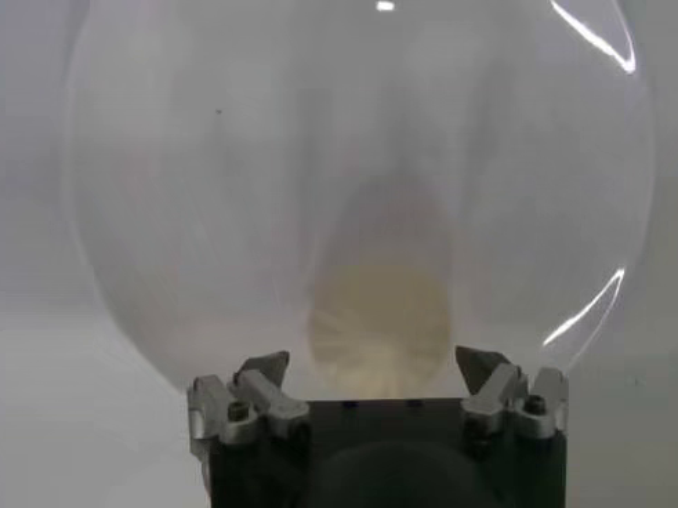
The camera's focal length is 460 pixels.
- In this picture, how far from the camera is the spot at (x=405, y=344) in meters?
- From the look of it, the spot at (x=405, y=344) is 0.274 m from the camera.
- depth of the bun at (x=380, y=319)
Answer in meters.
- The bun at (x=380, y=319) appears at a camera distance of 0.268 m.
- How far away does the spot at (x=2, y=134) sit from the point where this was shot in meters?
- In this image, the depth of the spot at (x=2, y=134) is roughly 0.247 m.
